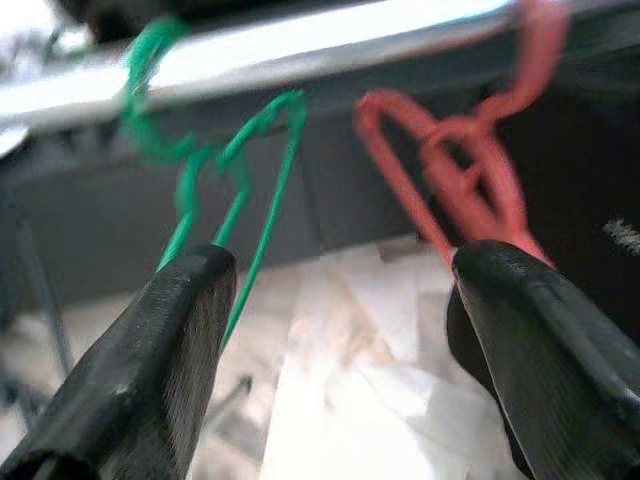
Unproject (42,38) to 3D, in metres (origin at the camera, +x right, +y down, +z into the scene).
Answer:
(-0.561, -0.404, 0.806)

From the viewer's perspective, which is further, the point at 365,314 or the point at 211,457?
the point at 365,314

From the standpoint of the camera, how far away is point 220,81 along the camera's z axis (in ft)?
0.501

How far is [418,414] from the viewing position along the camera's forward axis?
2.756 feet

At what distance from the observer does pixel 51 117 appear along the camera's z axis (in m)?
0.156

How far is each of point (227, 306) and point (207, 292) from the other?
0.017 m

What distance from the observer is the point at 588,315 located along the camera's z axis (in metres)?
0.065

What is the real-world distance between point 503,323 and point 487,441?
34.03 inches

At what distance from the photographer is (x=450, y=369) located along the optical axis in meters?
0.888

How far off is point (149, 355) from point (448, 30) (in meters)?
0.147

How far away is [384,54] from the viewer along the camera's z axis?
0.151 meters

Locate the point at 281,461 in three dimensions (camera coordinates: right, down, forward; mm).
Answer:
(-85, 446, 817)

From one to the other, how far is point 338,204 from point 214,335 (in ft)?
2.249

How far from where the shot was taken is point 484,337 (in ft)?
0.291

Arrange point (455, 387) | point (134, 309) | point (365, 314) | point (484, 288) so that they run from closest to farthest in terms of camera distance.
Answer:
point (134, 309) < point (484, 288) < point (455, 387) < point (365, 314)

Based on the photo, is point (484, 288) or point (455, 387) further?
point (455, 387)

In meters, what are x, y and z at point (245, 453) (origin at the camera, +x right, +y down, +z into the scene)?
(-0.161, 0.440, 0.835)

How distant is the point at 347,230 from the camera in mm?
819

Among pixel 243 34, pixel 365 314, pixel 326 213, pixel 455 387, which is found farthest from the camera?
pixel 365 314

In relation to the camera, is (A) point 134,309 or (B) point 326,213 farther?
(B) point 326,213

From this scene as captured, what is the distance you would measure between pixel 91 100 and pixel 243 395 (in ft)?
2.833

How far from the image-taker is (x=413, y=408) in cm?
84.8

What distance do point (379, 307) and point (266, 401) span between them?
0.342 metres
